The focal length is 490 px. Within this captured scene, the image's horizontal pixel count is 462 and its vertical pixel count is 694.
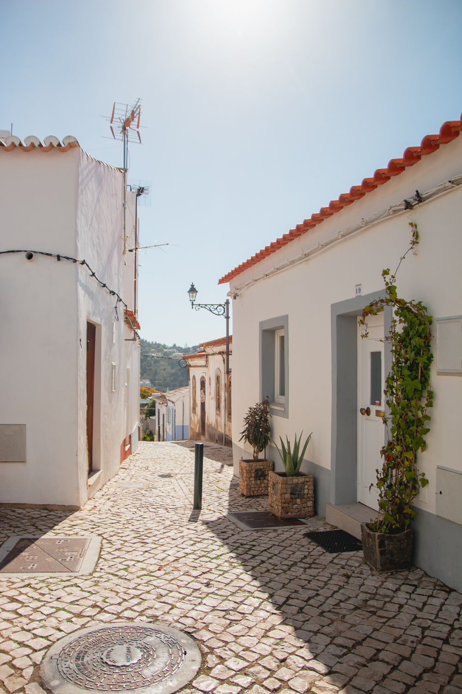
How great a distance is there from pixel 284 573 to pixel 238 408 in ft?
18.2

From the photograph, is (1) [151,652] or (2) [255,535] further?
(2) [255,535]

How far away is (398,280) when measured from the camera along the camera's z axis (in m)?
4.48

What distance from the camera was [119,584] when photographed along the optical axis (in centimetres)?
390

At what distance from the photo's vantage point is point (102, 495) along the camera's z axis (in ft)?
23.5

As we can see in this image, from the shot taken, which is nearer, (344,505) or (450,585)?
(450,585)

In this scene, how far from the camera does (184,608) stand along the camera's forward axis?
3.51m

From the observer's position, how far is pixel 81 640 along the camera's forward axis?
9.87 feet

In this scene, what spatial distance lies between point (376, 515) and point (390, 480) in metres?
1.02

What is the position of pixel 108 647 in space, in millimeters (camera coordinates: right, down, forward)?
(-742, 1813, 2939)

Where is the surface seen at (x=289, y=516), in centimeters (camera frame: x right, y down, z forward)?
(71, 206, 591)

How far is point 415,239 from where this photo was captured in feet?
13.8

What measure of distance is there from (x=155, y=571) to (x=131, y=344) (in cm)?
971

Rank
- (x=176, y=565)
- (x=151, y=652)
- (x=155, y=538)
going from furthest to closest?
(x=155, y=538), (x=176, y=565), (x=151, y=652)

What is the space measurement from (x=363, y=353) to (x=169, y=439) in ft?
94.2

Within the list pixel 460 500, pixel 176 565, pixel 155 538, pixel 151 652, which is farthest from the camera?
pixel 155 538

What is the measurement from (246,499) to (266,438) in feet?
3.17

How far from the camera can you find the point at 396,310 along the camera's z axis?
13.7ft

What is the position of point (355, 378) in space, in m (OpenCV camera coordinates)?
(1.44, 0.36, 5.60)

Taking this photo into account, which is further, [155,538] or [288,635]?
[155,538]

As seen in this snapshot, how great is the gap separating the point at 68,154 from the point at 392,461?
5324 mm

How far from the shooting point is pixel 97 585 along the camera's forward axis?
388cm

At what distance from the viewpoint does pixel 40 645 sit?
9.71ft
